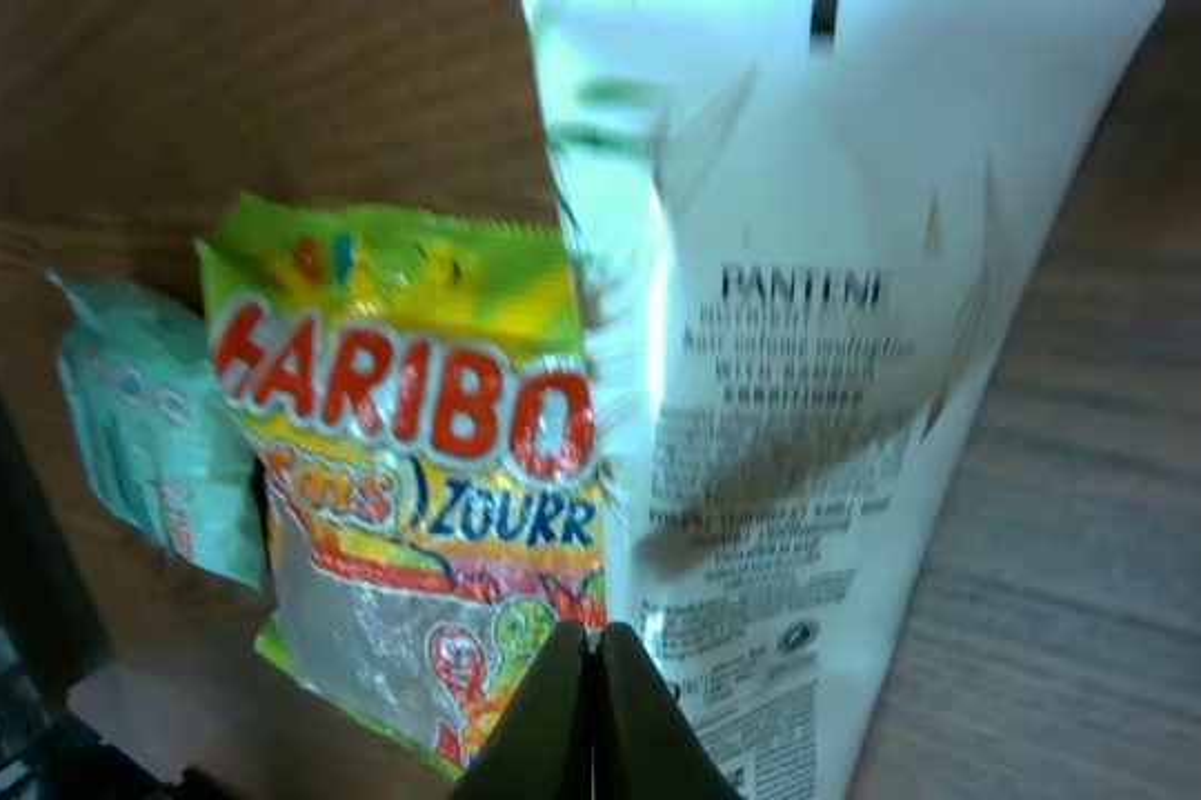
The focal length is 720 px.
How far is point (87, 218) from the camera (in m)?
0.27
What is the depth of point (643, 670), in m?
0.08
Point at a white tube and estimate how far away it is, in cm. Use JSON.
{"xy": [810, 167], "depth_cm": 8.5}
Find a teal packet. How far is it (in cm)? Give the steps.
Location: (167, 458)
Edges: (114, 282), (200, 568)
Size in pixels = √((200 − 114)² + (568 − 282)²) = 299 px
Actual size ≈ 10.6 cm
Distance from the camera = focal length × actual size / size in pixels = 720 × 10.6 / 299 = 25.5 cm
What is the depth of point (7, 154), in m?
0.28
